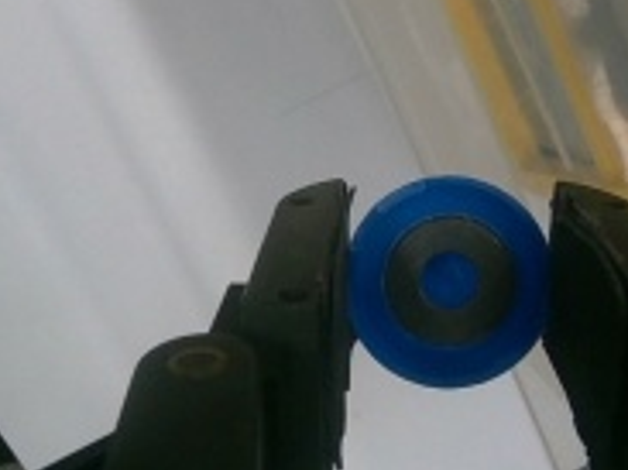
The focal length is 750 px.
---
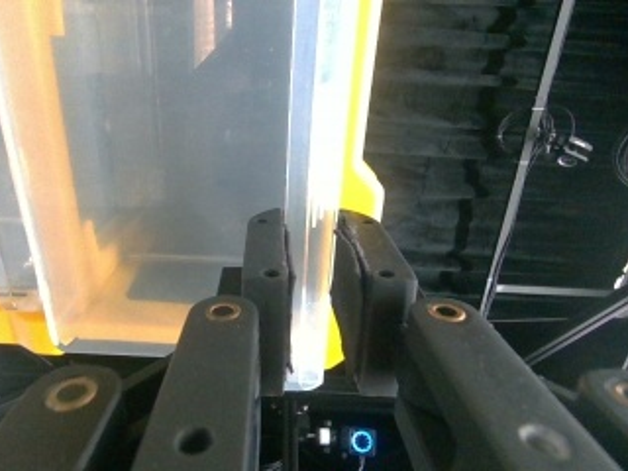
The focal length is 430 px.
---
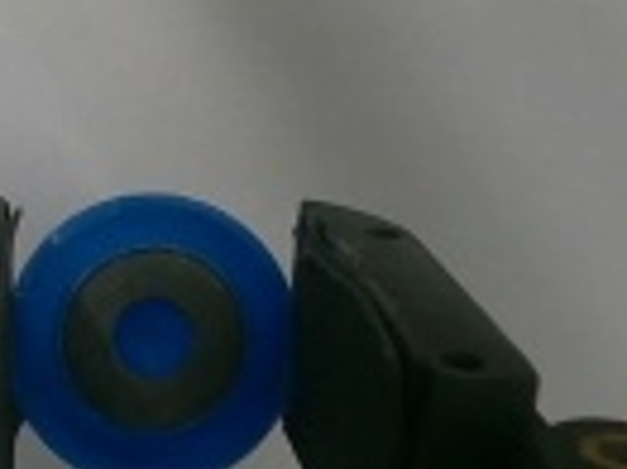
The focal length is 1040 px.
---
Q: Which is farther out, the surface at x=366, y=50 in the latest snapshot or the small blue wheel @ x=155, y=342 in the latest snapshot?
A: The surface at x=366, y=50 in the latest snapshot
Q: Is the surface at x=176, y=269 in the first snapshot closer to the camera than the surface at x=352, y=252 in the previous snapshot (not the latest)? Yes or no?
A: No
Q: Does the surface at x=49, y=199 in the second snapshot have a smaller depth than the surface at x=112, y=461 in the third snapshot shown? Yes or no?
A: No
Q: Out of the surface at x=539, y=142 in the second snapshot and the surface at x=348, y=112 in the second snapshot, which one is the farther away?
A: The surface at x=539, y=142 in the second snapshot
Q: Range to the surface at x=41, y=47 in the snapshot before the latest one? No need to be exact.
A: Roughly 12 centimetres
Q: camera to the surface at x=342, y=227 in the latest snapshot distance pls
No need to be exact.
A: Roughly 10 centimetres
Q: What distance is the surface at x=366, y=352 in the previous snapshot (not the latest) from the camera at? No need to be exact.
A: Roughly 8 centimetres
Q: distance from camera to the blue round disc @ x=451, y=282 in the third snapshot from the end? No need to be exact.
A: Roughly 10 centimetres
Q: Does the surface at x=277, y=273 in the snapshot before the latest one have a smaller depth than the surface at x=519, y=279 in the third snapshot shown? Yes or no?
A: Yes
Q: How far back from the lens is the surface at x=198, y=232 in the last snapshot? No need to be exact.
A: Roughly 9 centimetres
